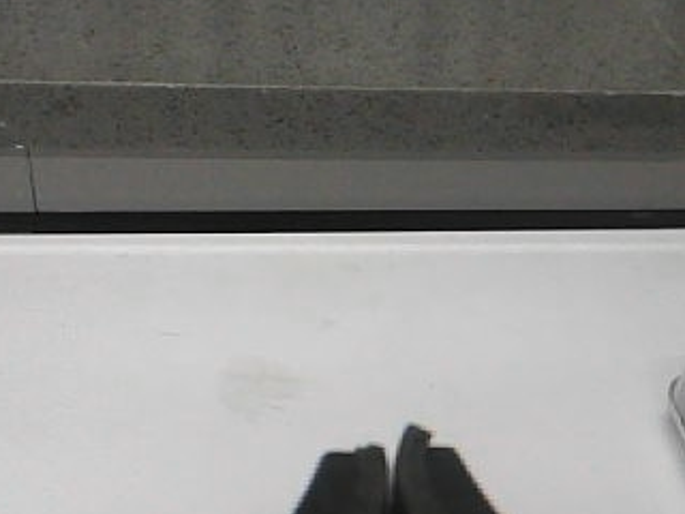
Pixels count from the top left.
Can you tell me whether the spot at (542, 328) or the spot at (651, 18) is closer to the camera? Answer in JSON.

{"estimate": "spot at (542, 328)"}

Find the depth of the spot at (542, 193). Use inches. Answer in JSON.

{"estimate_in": 24.4}

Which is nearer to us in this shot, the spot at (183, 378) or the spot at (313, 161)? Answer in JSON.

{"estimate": "spot at (183, 378)"}

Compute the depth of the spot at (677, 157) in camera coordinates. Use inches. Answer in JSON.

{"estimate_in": 24.0}

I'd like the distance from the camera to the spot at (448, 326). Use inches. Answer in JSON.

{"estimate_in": 21.7}

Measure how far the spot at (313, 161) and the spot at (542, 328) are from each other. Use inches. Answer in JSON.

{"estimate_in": 6.3}

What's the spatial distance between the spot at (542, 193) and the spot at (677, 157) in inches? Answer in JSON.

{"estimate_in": 3.2}

